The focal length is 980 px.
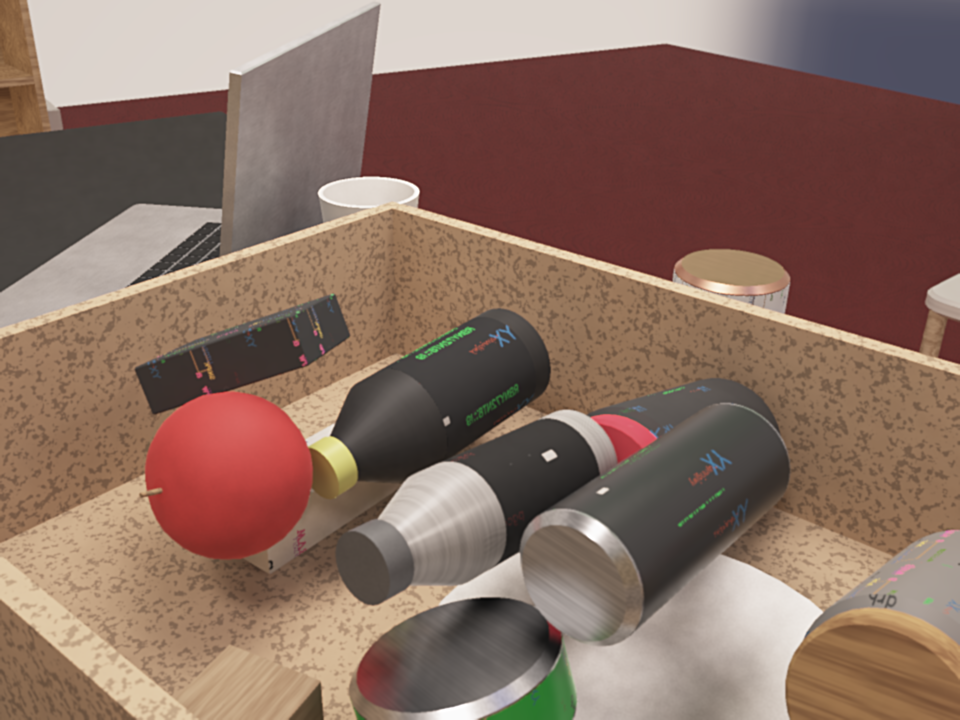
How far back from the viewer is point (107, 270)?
87.9 cm

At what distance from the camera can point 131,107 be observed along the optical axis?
4584 mm

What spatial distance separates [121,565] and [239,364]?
14.3cm

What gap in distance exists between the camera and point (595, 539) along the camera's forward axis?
33.8 cm

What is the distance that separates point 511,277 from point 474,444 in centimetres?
11.4

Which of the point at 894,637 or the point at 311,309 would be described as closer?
the point at 894,637

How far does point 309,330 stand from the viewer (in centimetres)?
48.2

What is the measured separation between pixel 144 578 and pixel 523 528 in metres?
0.23

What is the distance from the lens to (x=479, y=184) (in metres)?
3.57

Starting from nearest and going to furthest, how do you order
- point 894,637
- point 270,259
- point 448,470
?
point 894,637
point 448,470
point 270,259

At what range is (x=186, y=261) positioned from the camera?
0.90 meters

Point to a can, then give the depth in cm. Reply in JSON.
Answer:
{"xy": [652, 523], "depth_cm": 35.0}

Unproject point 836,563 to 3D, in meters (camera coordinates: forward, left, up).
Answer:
(0.538, -0.196, -0.112)

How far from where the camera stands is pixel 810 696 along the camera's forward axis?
357mm

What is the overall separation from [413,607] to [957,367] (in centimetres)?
30.1

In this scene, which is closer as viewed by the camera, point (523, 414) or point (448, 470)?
point (448, 470)

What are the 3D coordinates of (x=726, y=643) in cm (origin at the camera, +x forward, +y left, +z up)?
(47.3, -11.9, -13.7)

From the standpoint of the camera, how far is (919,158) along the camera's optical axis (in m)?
3.99
